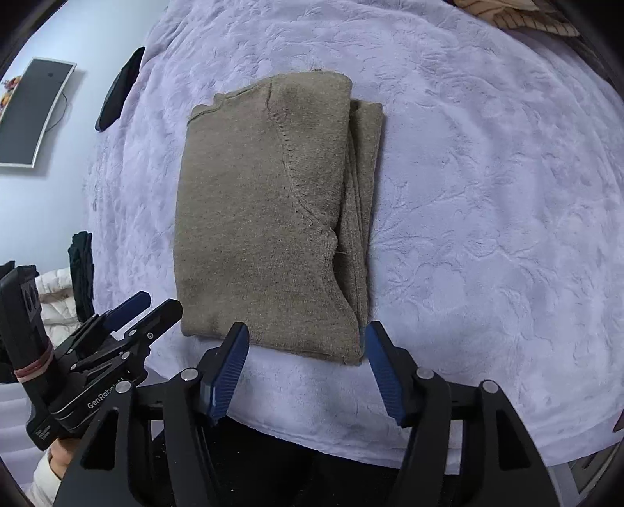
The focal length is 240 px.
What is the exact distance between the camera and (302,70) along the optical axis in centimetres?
21.2

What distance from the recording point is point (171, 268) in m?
0.305

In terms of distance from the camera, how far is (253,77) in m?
0.240

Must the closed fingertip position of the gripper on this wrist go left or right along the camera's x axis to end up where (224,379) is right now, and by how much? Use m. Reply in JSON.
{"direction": "left", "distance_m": 0.031}

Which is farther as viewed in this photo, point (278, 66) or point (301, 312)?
point (278, 66)

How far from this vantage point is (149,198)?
13.30 inches

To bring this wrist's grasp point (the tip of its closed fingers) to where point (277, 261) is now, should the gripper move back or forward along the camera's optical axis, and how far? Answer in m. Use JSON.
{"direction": "forward", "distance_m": 0.060}

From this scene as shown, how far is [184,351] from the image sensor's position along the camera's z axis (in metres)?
0.282

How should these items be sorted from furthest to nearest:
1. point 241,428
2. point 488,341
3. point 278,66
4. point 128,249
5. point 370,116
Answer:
1. point 128,249
2. point 241,428
3. point 278,66
4. point 370,116
5. point 488,341

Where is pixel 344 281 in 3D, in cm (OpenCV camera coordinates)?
(2.7, 1.1, 16.9)

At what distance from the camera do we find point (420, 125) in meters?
0.169

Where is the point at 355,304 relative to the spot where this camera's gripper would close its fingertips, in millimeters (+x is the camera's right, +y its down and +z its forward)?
(35, -9, 40)

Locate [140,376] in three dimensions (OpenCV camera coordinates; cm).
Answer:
(-10.3, 6.9, 11.2)

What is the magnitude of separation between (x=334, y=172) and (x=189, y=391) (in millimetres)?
149

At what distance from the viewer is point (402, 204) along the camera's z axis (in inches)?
7.00

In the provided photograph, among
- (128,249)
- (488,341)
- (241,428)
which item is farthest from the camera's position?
(128,249)

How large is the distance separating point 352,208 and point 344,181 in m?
0.021

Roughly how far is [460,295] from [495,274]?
3.5cm

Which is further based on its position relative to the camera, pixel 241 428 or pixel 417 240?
pixel 241 428

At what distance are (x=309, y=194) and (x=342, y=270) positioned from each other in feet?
0.188

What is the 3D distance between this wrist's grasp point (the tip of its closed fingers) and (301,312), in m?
0.057

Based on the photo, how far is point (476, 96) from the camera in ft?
0.458

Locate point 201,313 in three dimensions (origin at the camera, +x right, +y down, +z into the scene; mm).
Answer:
(-106, 48, 223)

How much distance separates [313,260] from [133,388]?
12.5 cm

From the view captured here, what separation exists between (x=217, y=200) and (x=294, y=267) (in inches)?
4.02

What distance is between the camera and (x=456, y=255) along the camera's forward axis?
15.8 cm

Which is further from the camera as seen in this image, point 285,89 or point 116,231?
point 116,231
